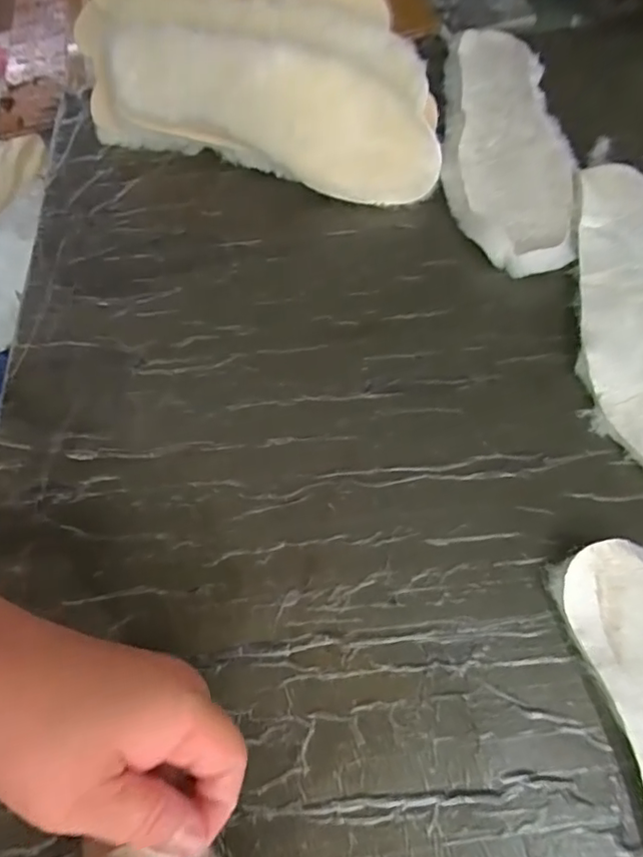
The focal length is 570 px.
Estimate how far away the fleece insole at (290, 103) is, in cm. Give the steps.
Opposite edges: (96, 122), (441, 162)
Real size: about 28.2 cm
Size in pixels = sqrt((441 - 96)^2 + (162 - 122)^2) = 347 px
Distance from the camera = focal length * real size / size in pixels = 570 * 28.2 / 347 = 46.3 cm
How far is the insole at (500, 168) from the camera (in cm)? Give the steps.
Opposite edges: (511, 34), (511, 276)
Real size: about 20.5 cm
Size in pixels = 276 - 34 = 242 px
Distance from the camera = focal length * real size / size in pixels = 570 * 20.5 / 242 = 48.3 cm
